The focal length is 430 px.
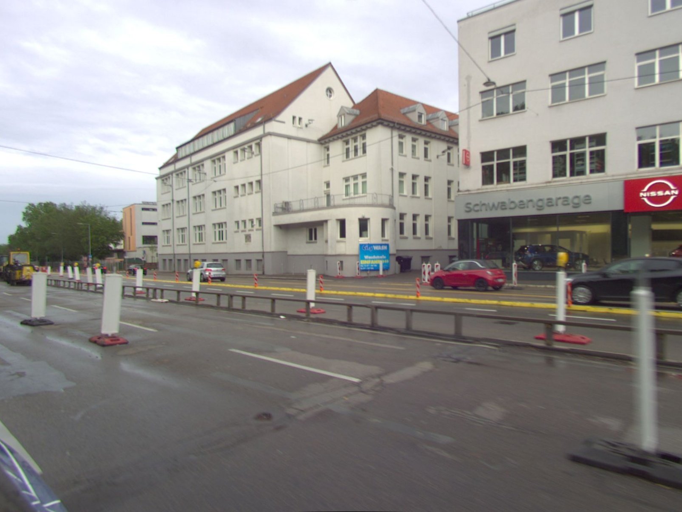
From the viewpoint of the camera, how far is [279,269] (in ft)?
138

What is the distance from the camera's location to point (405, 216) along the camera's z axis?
40.6 m

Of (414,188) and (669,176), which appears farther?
(414,188)

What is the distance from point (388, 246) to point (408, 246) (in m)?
5.73

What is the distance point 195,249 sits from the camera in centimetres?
5521

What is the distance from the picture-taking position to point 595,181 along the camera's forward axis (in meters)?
22.9

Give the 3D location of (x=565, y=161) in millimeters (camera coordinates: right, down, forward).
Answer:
(13001, -5329, 24176)

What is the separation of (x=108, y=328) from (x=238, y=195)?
3784 centimetres

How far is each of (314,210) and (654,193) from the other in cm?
2432

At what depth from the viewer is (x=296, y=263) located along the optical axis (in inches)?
1645

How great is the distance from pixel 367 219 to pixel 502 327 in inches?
1042

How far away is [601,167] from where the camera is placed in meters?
24.5

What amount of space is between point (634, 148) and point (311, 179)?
29.3 m

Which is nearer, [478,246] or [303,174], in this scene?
[478,246]

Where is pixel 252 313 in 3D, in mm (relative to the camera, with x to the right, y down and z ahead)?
(-2514, 1592, 12152)

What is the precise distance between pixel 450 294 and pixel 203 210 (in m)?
43.8

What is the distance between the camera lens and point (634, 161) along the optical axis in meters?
22.1

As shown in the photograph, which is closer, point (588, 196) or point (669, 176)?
point (669, 176)

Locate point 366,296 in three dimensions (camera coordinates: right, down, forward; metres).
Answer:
(0.99, 1.53, 16.62)

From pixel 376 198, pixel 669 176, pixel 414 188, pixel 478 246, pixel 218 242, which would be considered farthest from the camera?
pixel 218 242

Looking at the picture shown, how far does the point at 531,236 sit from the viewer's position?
3170 cm

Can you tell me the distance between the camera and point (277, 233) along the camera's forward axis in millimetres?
41969

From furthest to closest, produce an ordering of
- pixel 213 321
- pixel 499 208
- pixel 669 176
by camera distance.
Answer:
1. pixel 499 208
2. pixel 669 176
3. pixel 213 321
